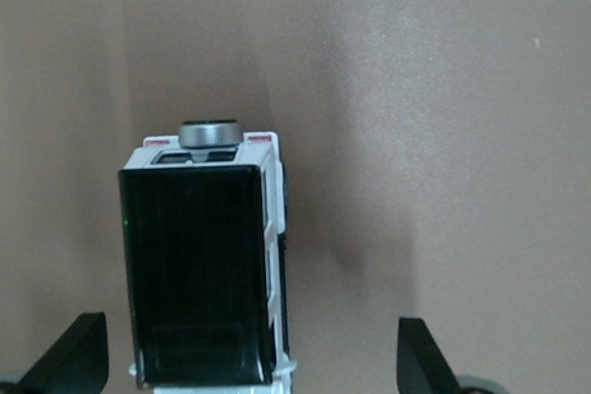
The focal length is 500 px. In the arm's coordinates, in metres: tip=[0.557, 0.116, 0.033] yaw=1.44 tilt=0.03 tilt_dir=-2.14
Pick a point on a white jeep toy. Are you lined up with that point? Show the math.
White jeep toy: pixel (206, 288)
Where the gripper would land: (257, 329)
Gap right in the image ≈ -0.011 m
Gap up in the image ≈ 0.024 m
Image right, in the arm's axes = (cos(yaw), sin(yaw)) = (cos(1.44), sin(1.44)) = (0.130, 0.991)
Image up, in the arm's axes = (-sin(yaw), cos(yaw)) = (-0.991, 0.130)
Move = gap right × image right + gap up × image up = -0.011 × (0.130, 0.991) + 0.024 × (-0.991, 0.130) = (-0.025, -0.008) m
Target = tip + move = (0.557, 0.116) + (-0.025, -0.008) = (0.532, 0.108) m
Distance to move = √((-0.025)² + (-0.008)²) = 0.026 m
Lined up (within 0.02 m)? 0.026 ≥ 0.02, so no
